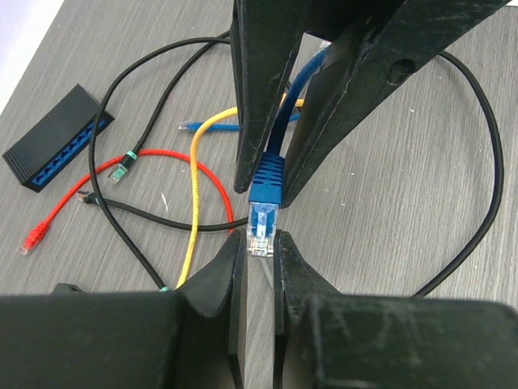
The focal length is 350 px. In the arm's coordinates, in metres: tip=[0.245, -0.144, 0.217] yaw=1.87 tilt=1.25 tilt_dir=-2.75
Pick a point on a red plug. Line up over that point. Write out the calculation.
Red plug: pixel (36, 235)
Going straight down, the gripper lands at: (316, 288)
Error right in the picture ≈ -0.337 m
Error up in the picture ≈ 0.069 m
Picture right, in the arm's axes = (cos(yaw), sin(yaw)) = (cos(1.87), sin(1.87)) = (-0.295, 0.956)
Picture up, in the arm's axes = (-sin(yaw), cos(yaw)) = (-0.956, -0.295)
Move = error right × picture right + error up × picture up = -0.337 × (-0.295, 0.956) + 0.069 × (-0.956, -0.295) = (0.033, -0.343) m
New position = tip + move = (0.245, -0.144) + (0.033, -0.343) = (0.278, -0.487) m
Length of the move = √(0.033² + (-0.343)²) = 0.345 m
Already lined up (within 0.02 m)? 0.345 ≥ 0.02, so no
